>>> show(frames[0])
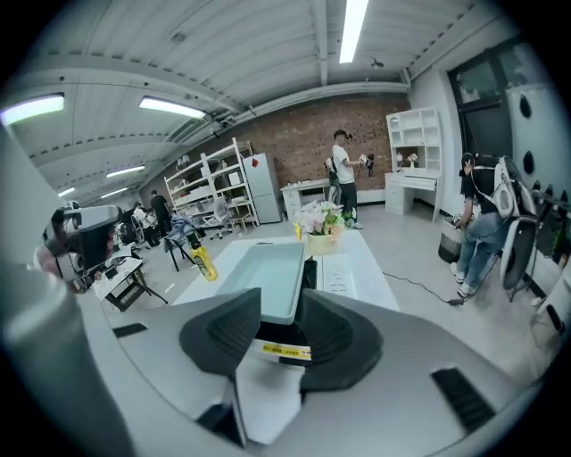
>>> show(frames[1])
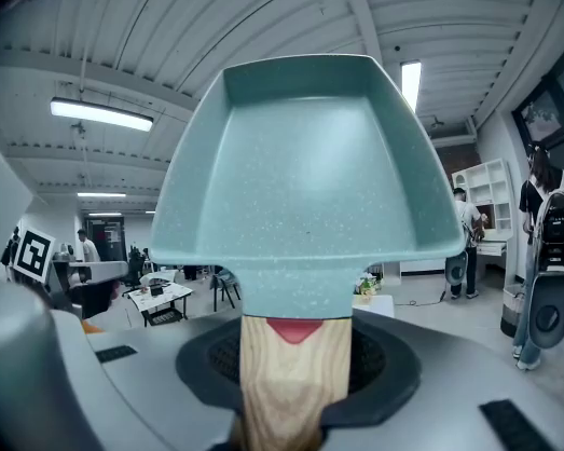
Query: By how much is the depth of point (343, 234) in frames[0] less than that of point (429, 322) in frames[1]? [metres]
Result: 0.68 metres
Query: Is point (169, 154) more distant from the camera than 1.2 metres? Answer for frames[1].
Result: yes
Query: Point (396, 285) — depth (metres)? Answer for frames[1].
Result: 2.47 metres
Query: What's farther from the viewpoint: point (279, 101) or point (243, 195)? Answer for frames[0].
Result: point (243, 195)
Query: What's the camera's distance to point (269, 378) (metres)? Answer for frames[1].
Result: 0.08 metres
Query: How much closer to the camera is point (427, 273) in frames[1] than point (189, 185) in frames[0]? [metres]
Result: 1.01 metres
